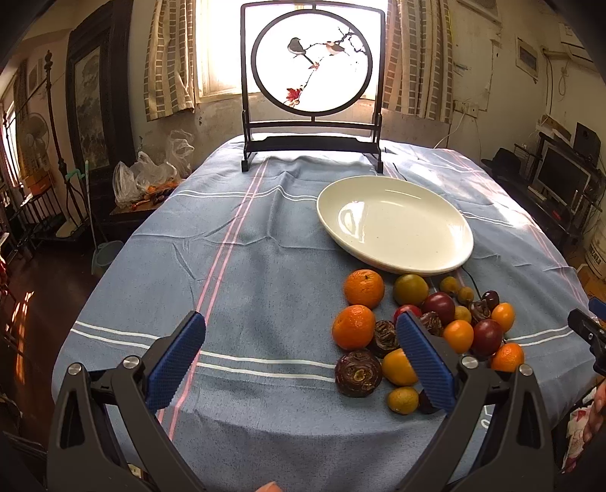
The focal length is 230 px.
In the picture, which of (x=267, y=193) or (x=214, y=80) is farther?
(x=214, y=80)

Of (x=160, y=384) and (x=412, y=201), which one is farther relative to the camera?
(x=412, y=201)

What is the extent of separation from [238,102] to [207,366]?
4.345 feet

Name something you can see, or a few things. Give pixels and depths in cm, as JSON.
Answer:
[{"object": "empty white plate", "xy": [394, 223], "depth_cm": 35.8}]

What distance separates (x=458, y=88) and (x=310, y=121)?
1.146 m

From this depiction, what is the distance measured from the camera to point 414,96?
2.809 feet

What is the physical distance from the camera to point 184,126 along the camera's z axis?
114.8 centimetres

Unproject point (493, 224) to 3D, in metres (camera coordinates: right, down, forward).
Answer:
(0.421, -0.052, 0.378)

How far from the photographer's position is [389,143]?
73.7cm

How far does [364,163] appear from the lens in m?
0.592

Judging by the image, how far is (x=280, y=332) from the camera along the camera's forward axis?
0.218 metres

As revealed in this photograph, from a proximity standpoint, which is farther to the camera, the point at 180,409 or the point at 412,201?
the point at 412,201

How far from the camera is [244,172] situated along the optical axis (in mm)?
524

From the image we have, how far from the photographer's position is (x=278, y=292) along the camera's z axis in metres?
0.257

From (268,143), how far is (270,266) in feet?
1.351

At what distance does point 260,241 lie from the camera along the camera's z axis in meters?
0.324

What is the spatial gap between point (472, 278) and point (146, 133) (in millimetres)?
1744

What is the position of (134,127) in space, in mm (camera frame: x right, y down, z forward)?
(-1121, -817, 1120)
